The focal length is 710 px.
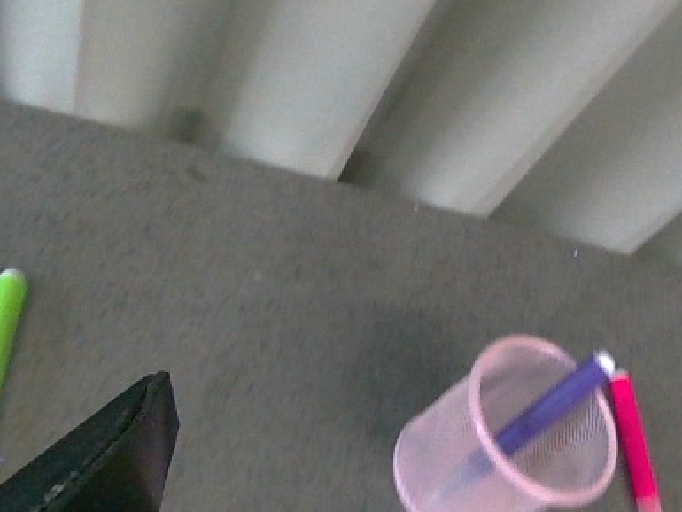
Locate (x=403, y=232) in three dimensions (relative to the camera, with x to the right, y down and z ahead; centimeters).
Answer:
(4.8, -1.8, 54.3)

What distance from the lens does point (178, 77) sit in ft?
1.55

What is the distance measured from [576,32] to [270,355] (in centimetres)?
27.5

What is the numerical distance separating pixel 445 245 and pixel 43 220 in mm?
287

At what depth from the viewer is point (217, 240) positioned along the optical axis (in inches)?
18.43

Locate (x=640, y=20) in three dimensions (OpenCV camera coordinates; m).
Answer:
(0.183, -0.144, 0.419)

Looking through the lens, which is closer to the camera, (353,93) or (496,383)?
(496,383)

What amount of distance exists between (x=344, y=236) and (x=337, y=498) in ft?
0.64

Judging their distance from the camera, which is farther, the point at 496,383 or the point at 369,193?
the point at 369,193

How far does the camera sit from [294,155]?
52.3cm

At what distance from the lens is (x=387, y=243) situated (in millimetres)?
530

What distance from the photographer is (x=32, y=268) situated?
40.5 centimetres

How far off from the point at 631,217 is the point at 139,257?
16.06 inches

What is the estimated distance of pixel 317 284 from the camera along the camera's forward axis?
1.575 ft

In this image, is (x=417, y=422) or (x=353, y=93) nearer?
(x=417, y=422)

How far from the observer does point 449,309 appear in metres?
0.51

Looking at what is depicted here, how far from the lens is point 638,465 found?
18.96 inches

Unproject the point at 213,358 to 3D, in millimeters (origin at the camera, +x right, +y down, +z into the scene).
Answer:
(-73, 59, 414)

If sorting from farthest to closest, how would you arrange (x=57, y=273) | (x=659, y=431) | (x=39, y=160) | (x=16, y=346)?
(x=659, y=431) > (x=39, y=160) > (x=57, y=273) > (x=16, y=346)

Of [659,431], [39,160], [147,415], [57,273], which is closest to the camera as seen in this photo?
[147,415]

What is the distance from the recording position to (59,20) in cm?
41.3

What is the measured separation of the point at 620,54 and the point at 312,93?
202 millimetres

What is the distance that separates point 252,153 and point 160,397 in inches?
17.56
